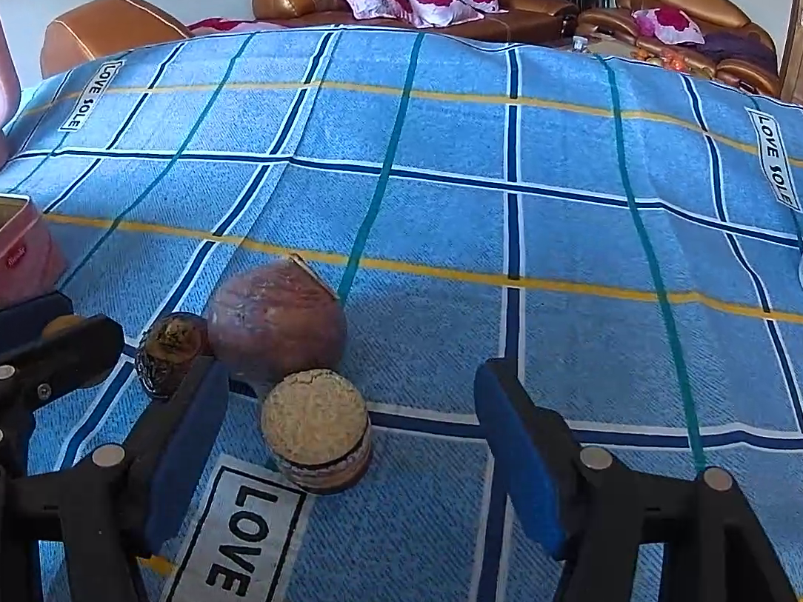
Is the reddish-purple fruit @ (275,322) less than 3 centimetres in width? Return a boolean.
=> False
The reddish-purple fruit @ (275,322) is where the box @ (19,261) has to end up. Which way does it move, left or right?
=> right
